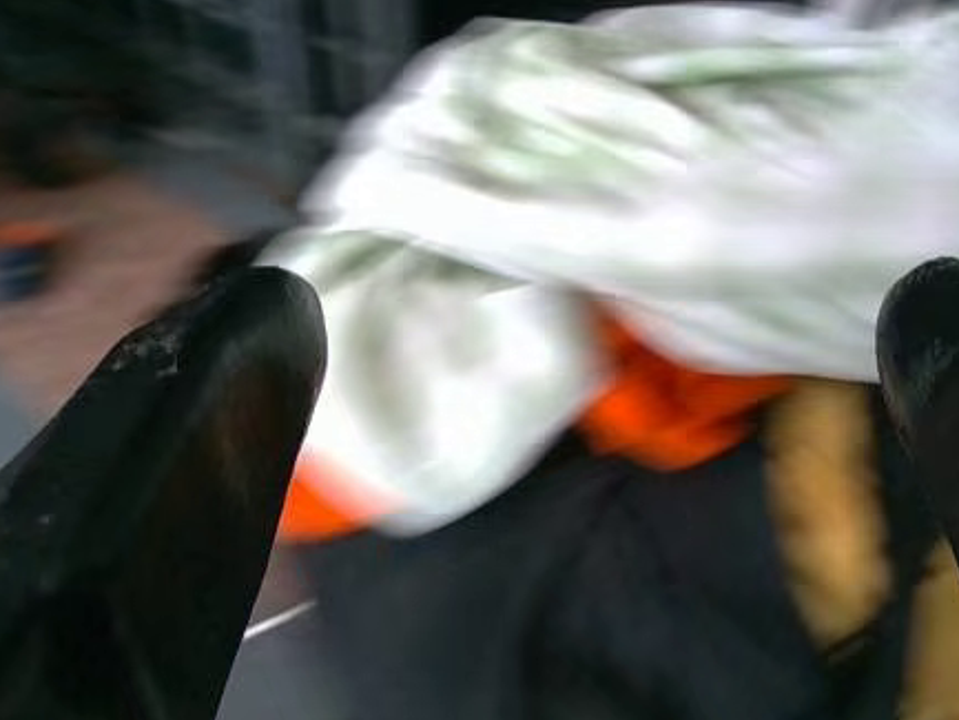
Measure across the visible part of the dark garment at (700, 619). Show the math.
Physical size ≈ 18.1 cm
Opposite edges: (324, 619), (904, 619)
Size in the image = 904 - 324 = 580 px
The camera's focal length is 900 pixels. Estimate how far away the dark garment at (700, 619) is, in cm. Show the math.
Distance from the camera = focal length * physical size / size in the image = 900 * 18.1 / 580 = 28.1 cm
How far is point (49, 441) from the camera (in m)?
0.066
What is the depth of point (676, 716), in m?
0.260
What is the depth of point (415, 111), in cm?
32.9
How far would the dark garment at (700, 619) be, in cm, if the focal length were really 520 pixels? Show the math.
Distance from the camera = focal length * physical size / size in the image = 520 * 18.1 / 580 = 16.2 cm
